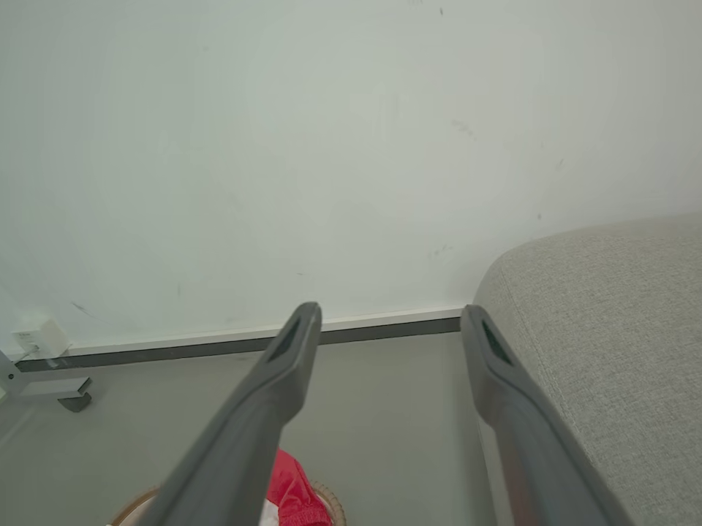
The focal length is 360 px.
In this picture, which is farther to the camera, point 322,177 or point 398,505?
point 322,177

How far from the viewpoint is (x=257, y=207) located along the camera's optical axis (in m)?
0.708

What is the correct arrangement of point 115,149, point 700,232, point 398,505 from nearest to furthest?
point 700,232, point 398,505, point 115,149

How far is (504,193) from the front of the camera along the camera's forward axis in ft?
2.054

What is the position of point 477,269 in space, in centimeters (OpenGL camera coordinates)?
(25.9, -1.3, -70.6)

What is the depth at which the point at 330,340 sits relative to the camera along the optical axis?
846mm

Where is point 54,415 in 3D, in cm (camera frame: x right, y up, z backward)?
(-69.2, -35.6, -86.1)

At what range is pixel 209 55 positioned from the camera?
0.591m

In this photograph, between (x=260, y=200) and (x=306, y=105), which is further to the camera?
(x=260, y=200)

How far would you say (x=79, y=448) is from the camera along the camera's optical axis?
75.6cm

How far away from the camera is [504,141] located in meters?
0.584

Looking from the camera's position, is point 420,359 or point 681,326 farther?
point 420,359

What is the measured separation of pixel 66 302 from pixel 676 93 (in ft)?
4.250

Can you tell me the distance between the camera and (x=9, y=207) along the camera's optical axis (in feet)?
2.560

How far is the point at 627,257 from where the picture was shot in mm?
314

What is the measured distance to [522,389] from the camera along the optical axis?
0.229 ft

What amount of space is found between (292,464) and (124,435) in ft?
1.771

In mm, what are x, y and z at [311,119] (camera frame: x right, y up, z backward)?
(-63, 236, -615)

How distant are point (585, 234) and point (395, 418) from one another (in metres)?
0.450

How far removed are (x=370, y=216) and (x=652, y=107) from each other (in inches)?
19.77

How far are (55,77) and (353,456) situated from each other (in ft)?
2.627

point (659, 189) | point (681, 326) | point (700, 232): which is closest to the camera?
point (681, 326)

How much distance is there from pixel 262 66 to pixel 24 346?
893 mm
